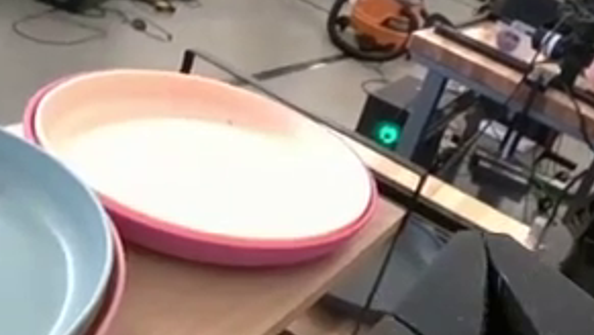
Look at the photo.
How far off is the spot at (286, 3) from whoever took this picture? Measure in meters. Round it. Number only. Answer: 4.88
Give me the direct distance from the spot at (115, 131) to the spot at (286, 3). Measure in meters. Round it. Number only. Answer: 4.62
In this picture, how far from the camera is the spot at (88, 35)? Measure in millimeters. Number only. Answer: 3294
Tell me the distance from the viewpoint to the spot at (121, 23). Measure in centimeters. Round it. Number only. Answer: 354
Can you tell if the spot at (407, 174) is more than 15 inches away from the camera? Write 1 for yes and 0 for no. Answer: 1
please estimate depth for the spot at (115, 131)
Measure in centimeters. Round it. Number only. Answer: 42
